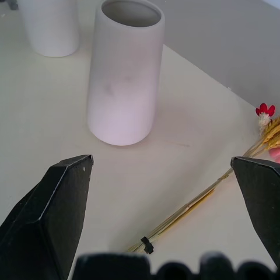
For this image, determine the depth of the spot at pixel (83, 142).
Close to 27.0 centimeters.

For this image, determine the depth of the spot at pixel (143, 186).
Close to 25.2 centimeters.

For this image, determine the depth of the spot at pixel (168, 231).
Close to 22.8 centimeters.

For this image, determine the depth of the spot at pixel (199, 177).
Close to 27.2 centimeters.

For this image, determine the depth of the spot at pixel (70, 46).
Close to 35.1 centimeters.

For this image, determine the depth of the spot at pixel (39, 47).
Close to 33.2 centimeters.

